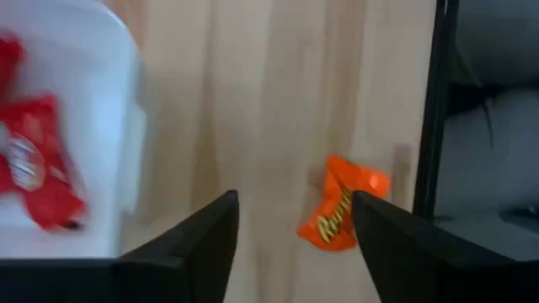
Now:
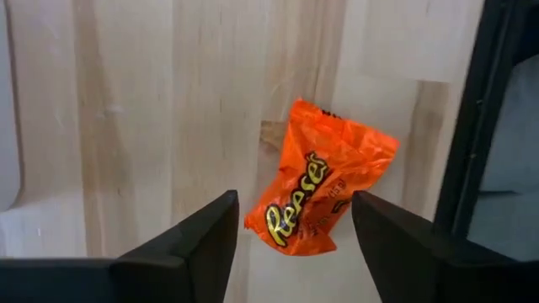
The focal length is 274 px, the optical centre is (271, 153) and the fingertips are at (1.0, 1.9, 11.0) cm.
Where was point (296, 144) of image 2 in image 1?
[334, 181]
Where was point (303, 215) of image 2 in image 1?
[342, 222]
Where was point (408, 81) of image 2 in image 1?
[391, 145]
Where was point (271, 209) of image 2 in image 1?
[321, 220]
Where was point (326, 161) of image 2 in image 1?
[351, 190]
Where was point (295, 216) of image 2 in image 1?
[338, 223]
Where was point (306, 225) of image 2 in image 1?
[343, 229]
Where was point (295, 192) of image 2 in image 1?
[337, 209]
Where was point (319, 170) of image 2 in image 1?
[349, 195]
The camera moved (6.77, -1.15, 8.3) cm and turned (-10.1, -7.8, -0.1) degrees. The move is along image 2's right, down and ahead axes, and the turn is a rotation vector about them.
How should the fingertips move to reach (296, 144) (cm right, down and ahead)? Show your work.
Match in image 1: (334, 181)
Lens distortion: small
Without the rotation = (334, 181) rotated by (10.1, 7.8, 0.1) degrees = (375, 133)
Parallax in x = 375 - 296 = 79 px
Pixels from centre = 375 - 271 = 104 px
Depth = (focal length × move right - pixels from centre × move ahead) / parallax = (274 × 6.77 - 104 × 8.3) / 79 = (1854.98 - 863.2) / 79 = 991.78 / 79 = 12.6 cm
Right of the camera = (x - centre x) × depth / focal length = (296 - 271) × 12.6 / 274 = 1.1 cm
Down from the camera = (y - centre y) × depth / focal length = (144 - 153) × 12.6 / 274 = -0.4 cm
From the fingertips = (right, down, depth) - fingertips = (1.1, -0.4, 12.6) - (1.0, 1.9, 11.0) = (0.1, -2.3, 1.6) cm
Would closing now pinch that exact spot? no
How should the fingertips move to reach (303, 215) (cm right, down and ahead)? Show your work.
Match in image 1: (342, 222)
Lens distortion: small
Without the rotation = (342, 222) rotated by (10.1, 7.8, 0.1) degrees = (381, 174)
Parallax in x = 381 - 303 = 78 px
Pixels from centre = 381 - 271 = 110 px
Depth = (focal length × move right - pixels from centre × move ahead) / parallax = (274 × 6.77 - 110 × 8.3) / 78 = (1854.98 - 913) / 78 = 941.98 / 78 = 12.1 cm
Right of the camera = (x - centre x) × depth / focal length = (303 - 271) × 12.1 / 274 = 1.4 cm
Down from the camera = (y - centre y) × depth / focal length = (215 - 153) × 12.1 / 274 = 2.7 cm
From the fingertips = (right, down, depth) - fingertips = (1.4, 2.7, 12.1) - (1.0, 1.9, 11.0) = (0.4, 0.8, 1.1) cm
Would closing now pinch that exact spot? maybe
